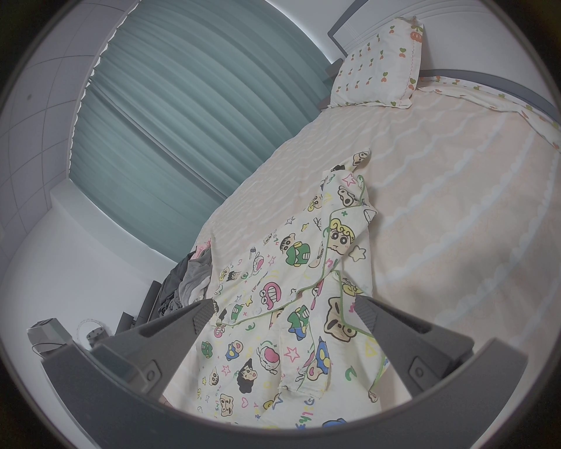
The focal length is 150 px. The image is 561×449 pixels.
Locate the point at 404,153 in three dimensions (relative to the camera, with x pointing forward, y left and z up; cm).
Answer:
(23.1, -24.7, 14.1)

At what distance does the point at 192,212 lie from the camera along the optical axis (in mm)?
1783

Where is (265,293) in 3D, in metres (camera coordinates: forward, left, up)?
(0.273, 0.028, -0.131)

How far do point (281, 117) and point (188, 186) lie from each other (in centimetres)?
124.3

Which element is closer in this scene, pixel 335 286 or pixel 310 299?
pixel 335 286

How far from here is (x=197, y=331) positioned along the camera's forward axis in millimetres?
69

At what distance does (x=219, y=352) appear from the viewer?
0.27 meters

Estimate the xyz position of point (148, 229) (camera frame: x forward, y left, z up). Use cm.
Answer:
(183.3, 199.7, -7.4)

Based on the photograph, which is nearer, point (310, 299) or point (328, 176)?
point (310, 299)

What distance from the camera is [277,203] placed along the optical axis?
20.00 inches

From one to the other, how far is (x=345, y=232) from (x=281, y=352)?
204 mm

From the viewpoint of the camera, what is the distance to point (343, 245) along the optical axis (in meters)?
0.18

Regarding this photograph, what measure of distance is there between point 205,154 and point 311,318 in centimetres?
163.1

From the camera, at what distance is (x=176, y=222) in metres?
1.84

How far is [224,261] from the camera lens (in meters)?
0.55

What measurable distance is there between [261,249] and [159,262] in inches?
102.10

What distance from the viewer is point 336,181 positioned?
0.24 meters

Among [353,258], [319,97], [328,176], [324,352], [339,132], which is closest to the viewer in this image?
[324,352]

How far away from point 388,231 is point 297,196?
28.0 cm

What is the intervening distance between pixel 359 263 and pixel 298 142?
2.659 feet

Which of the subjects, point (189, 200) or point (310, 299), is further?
point (189, 200)

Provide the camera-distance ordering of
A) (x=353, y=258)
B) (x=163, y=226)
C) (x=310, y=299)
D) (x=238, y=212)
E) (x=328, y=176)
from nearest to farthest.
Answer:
(x=353, y=258)
(x=310, y=299)
(x=328, y=176)
(x=238, y=212)
(x=163, y=226)

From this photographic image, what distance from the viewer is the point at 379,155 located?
0.28 meters
